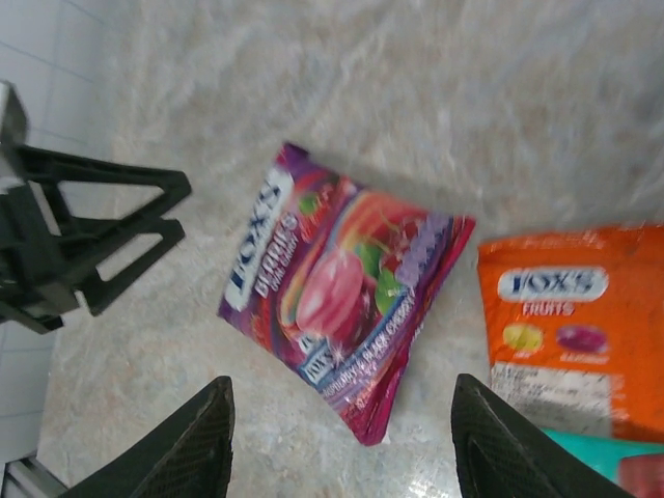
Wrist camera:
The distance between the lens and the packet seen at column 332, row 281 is 220 millimetres.
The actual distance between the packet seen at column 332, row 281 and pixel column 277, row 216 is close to 59 millimetres.
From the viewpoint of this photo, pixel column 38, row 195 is 181 millimetres away.
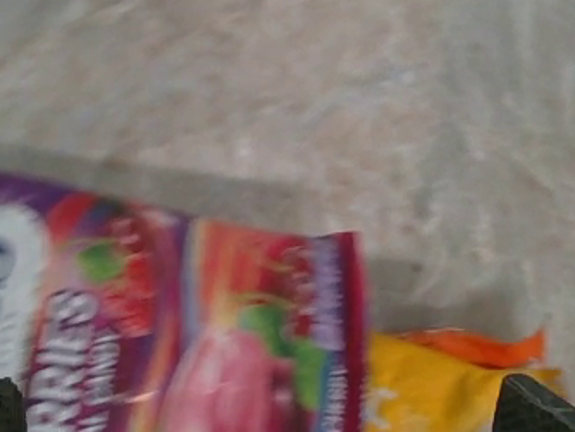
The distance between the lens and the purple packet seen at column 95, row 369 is 179 millimetres.
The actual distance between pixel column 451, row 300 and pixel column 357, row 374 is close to 110 millimetres.
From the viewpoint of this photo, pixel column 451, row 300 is 320 millimetres away.
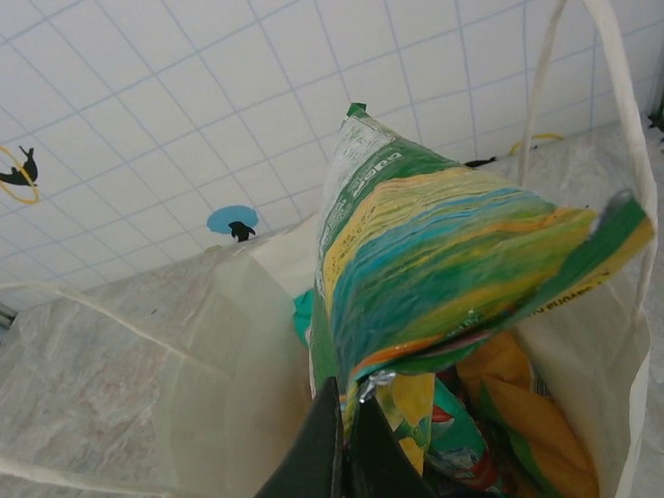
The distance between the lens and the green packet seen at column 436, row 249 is 78 millimetres.
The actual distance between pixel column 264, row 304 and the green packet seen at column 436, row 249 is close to 204 millimetres.
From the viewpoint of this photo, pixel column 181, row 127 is 537 millimetres away.
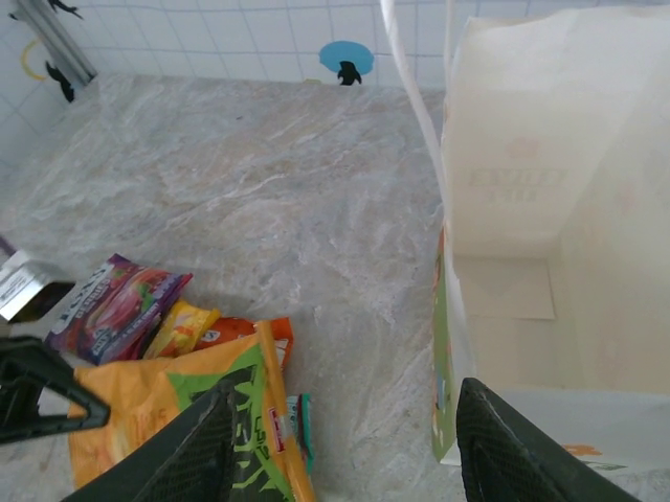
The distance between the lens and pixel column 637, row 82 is 242 millimetres.
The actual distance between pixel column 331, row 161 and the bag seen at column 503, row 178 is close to 272 millimetres.
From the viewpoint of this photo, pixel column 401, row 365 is 399 millimetres away.
